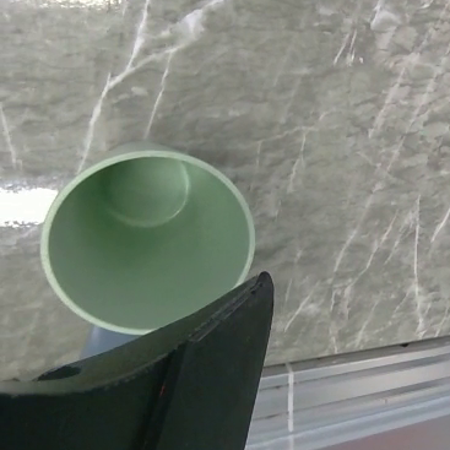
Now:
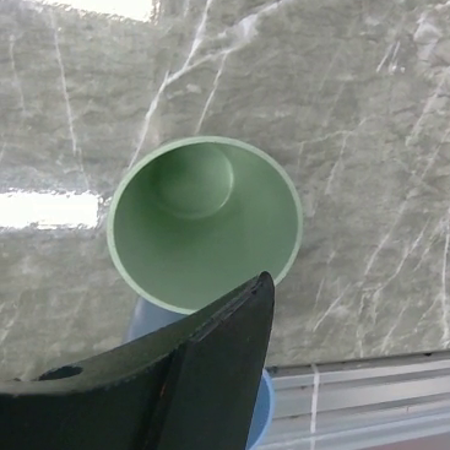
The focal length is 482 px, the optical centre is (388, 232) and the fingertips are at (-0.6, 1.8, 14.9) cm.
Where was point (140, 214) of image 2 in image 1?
[83, 232]
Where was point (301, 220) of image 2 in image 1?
[252, 228]
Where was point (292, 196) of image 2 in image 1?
[241, 207]
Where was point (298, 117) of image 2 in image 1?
[254, 115]
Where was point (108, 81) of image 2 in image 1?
[44, 88]
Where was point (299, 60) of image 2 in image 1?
[251, 56]
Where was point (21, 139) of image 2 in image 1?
out of view
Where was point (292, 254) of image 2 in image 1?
[247, 263]
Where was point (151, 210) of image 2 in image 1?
[99, 223]
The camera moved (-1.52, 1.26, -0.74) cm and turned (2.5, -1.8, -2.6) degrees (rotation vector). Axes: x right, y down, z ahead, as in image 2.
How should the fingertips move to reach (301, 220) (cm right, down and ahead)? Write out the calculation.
Match in image 1: (252, 228)
Lens distortion: small
With the camera's turn undone = (252, 228) rotated by (-2.5, 1.8, 2.6) degrees = (268, 243)
Parallax in x = 268 - 301 = -33 px
Pixels from centre = 268 - 388 = -120 px
Depth = (focal length * move right - pixels from centre * move ahead) / parallax = (482 * (-1.52) - (-120) * (-0.74)) / (-33) = (-732.64 - 88.8) / (-33) = -821.44 / (-33) = 24.9 cm
Right of the camera = (x - centre x) * depth / focal length = (301 - 388) * 24.9 / 482 = -4.5 cm
Down from the camera = (y - centre y) * depth / focal length = (220 - 232) * 24.9 / 482 = -0.6 cm
Offset = (right, down, depth) - fingertips = (-4.5, -0.6, 24.9) - (-0.6, 1.8, 14.9) = (-3.9, -2.4, 10.0) cm
Between the fingers? no
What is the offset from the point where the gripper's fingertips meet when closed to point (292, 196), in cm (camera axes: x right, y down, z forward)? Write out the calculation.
Match in image 1: (241, 207)
Lens distortion: small
With the camera's turn undone = (241, 207) rotated by (-2.5, 1.8, 2.6) degrees = (258, 222)
Parallax in x = 258 - 292 = -34 px
Pixels from centre = 258 - 388 = -130 px
Depth = (focal length * move right - pixels from centre * move ahead) / parallax = (482 * (-1.52) - (-130) * (-0.74)) / (-34) = (-732.64 - 96.2) / (-34) = -828.84 / (-34) = 24.4 cm
Right of the camera = (x - centre x) * depth / focal length = (292 - 388) * 24.4 / 482 = -4.9 cm
Down from the camera = (y - centre y) * depth / focal length = (196 - 232) * 24.4 / 482 = -1.8 cm
Offset = (right, down, depth) - fingertips = (-4.9, -1.8, 24.4) - (-0.6, 1.8, 14.9) = (-4.3, -3.6, 9.5) cm
Between the fingers? no
